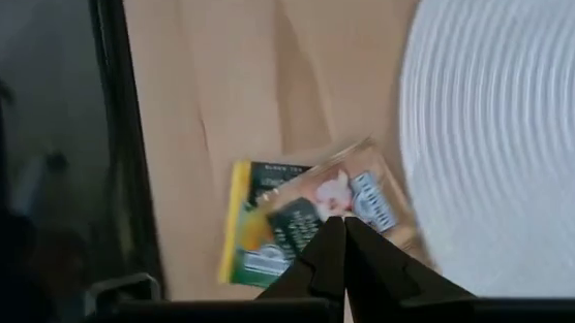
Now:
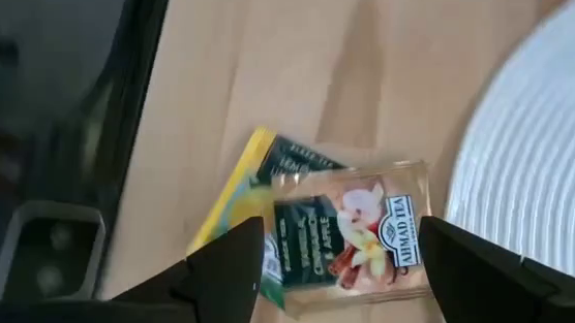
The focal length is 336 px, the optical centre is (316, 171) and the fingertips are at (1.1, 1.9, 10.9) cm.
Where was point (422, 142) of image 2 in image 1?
[369, 119]
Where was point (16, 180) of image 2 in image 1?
[80, 269]
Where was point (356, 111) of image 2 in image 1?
[307, 118]
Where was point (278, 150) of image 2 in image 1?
[256, 173]
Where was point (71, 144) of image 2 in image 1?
[108, 237]
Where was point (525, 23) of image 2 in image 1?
out of view
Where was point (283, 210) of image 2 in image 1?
[275, 220]
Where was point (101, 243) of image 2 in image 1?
[158, 291]
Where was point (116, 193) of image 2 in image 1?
[154, 251]
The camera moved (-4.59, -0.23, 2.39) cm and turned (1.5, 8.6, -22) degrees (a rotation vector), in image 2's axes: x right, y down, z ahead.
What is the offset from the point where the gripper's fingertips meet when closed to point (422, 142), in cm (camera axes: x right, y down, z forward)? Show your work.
In image 1: (369, 119)
Lens distortion: small
Without the rotation = (369, 119) rotated by (-1.5, -8.6, 22) degrees = (333, 142)
Disparity in x = 333 - 422 = -89 px
Pixels from centre = 333 - 316 = 17 px
Depth = (focal length * move right - pixels from centre * move ahead) / disparity = (336 * (-4.59) - 17 * 2.39) / (-89) = (-1542.24 - 40.63) / (-89) = -1582.87 / (-89) = 17.8 cm
Right of the camera = (x - centre x) * depth / focal length = (422 - 316) * 17.8 / 336 = 5.6 cm
Down from the camera = (y - centre y) * depth / focal length = (142 - 171) * 17.8 / 336 = -1.5 cm
Offset = (right, down, depth) - fingertips = (5.6, -1.5, 17.8) - (1.1, 1.9, 10.9) = (4.5, -3.4, 6.9) cm
Would the fingertips close on that exact spot? no
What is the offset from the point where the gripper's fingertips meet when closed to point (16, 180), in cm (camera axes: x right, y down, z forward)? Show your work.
In image 1: (80, 269)
Lens distortion: small
Without the rotation = (80, 269) rotated by (-1.5, -8.6, 22) degrees = (-31, 173)
Disparity in x = -31 - 16 = -47 px
Pixels from centre = -31 - 316 = -347 px
Depth = (focal length * move right - pixels from centre * move ahead) / disparity = (336 * (-4.59) - (-347) * 2.39) / (-47) = (-1542.24 - (-829.33)) / (-47) = -712.91 / (-47) = 15.2 cm
Right of the camera ~ -13.9 cm
Down from the camera ~ 0.4 cm
Offset = (right, down, depth) - fingertips = (-13.9, 0.4, 15.2) - (1.1, 1.9, 10.9) = (-15.0, -1.5, 4.3) cm
Would the fingertips close on that exact spot? no
